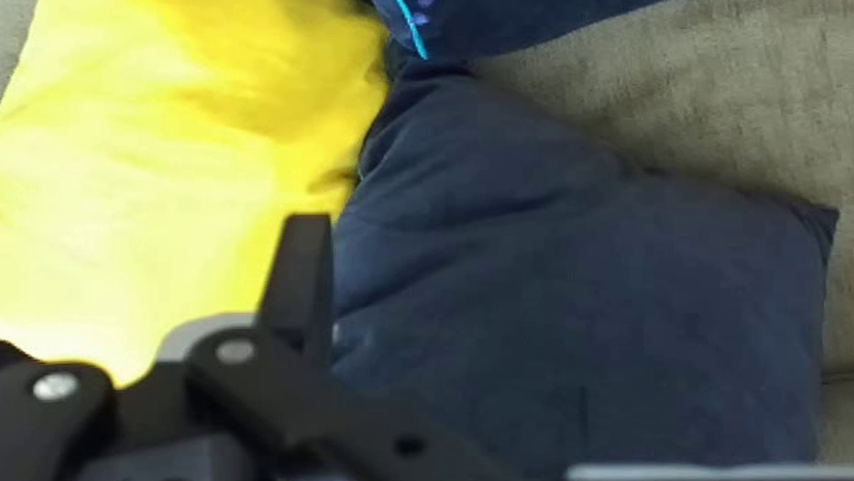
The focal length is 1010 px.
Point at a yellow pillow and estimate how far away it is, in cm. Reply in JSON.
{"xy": [194, 95], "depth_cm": 73.6}
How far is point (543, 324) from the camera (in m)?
0.662
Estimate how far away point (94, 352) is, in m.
0.779
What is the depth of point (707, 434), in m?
0.647
